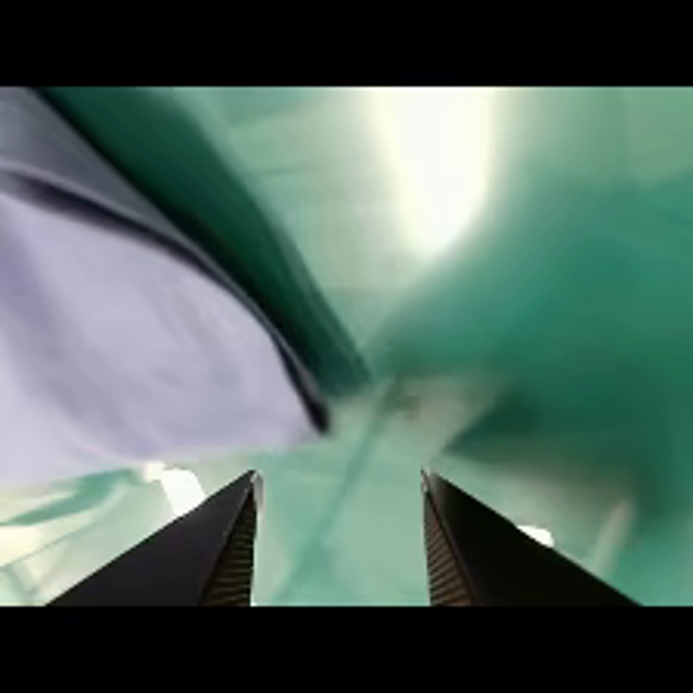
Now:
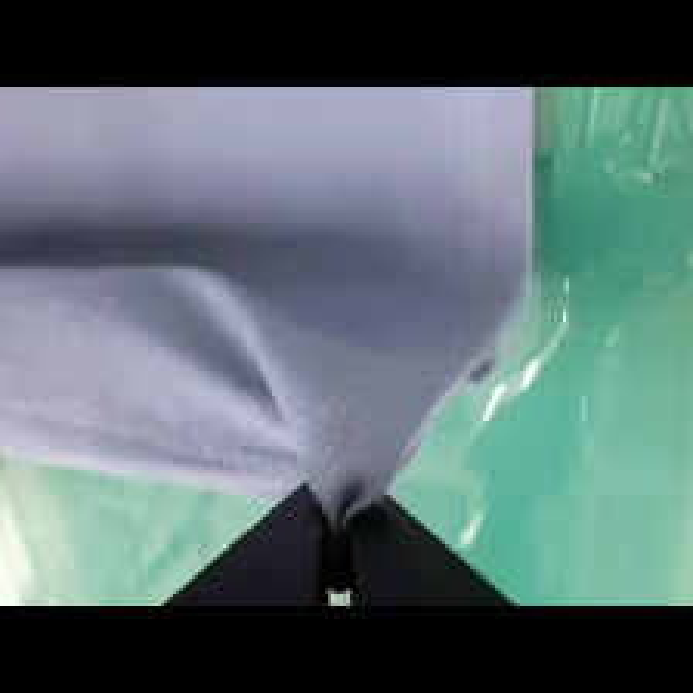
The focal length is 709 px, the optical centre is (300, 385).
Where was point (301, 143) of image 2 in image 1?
[166, 301]
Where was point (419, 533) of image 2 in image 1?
on the gripper
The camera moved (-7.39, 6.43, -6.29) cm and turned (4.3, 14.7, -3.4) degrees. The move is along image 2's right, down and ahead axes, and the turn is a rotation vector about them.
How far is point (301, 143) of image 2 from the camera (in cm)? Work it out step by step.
Same point in image 1: (166, 301)
Lens distortion: small
Corrected for the turn = (166, 301) rotated by (-4.3, -14.7, 3.4) degrees = (-31, 336)
Disparity in x = -31 - 301 = -332 px
Pixels from centre = -31 - 300 = -331 px
Depth = (focal length × move right - pixels from centre × move ahead) / disparity = (709 × (-7.39) - (-331) × (-6.29)) / (-332) = (-5239.51 - 2081.99) / (-332) = -7321.5 / (-332) = 22.1 cm
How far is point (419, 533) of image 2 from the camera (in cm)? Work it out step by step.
Same point in image 1: it moves with the camera, so can't triangulate
Depth ≈ 13.3 cm
